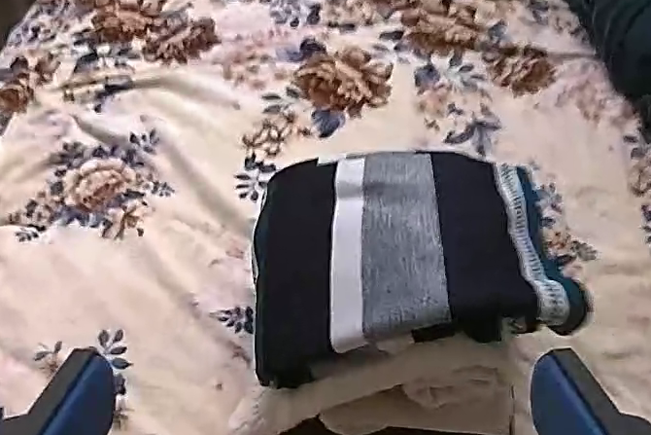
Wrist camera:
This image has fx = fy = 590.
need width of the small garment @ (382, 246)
27.8 cm
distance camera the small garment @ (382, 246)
51.7 cm
